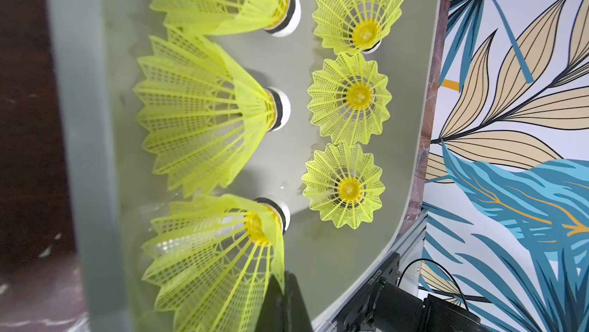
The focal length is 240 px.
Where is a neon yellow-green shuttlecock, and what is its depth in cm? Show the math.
Pixel: (351, 96)
Endpoints: (311, 99), (390, 99)
Apparent size = 390 - 311 = 79 px
Actual size ≈ 6.0 cm
Distance = focal length * actual size / apparent size = 240 * 6.0 / 79 = 18.2 cm
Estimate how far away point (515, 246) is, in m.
0.482
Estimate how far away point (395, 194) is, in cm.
23.4
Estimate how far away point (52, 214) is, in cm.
9.5
